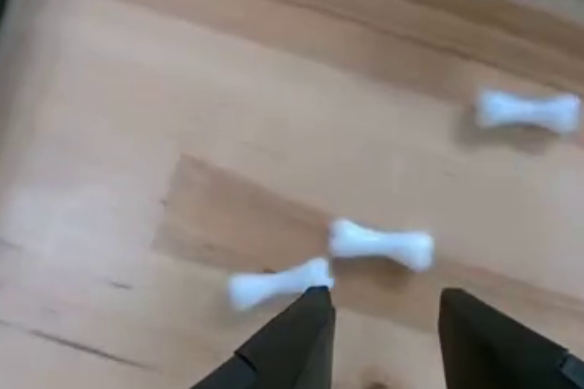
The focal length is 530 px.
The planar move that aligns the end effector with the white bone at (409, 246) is 0.2 inches right and 0.3 inches up.
